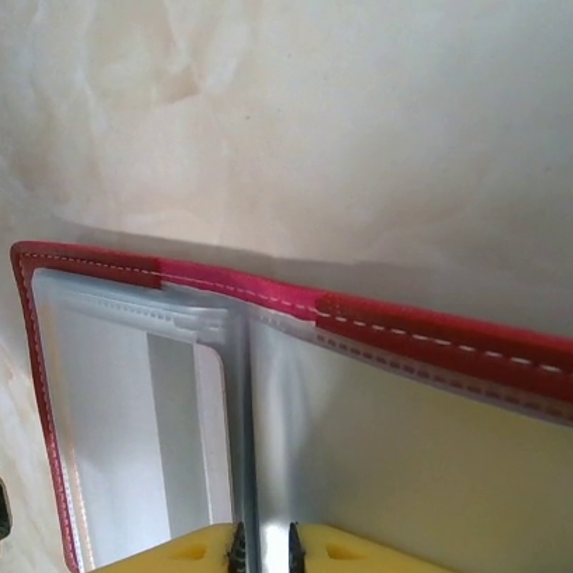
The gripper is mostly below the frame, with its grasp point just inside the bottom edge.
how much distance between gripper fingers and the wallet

approximately 4.7 cm

